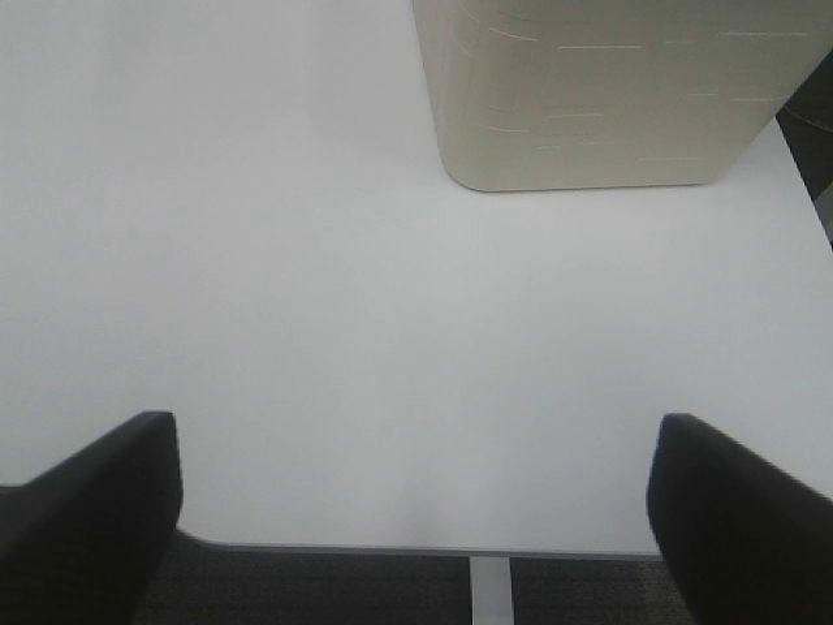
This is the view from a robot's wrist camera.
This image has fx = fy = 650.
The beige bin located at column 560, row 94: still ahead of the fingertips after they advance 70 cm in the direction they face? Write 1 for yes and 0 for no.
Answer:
0
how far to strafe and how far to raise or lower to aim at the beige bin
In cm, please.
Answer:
right by 8.8 cm and up by 4.3 cm
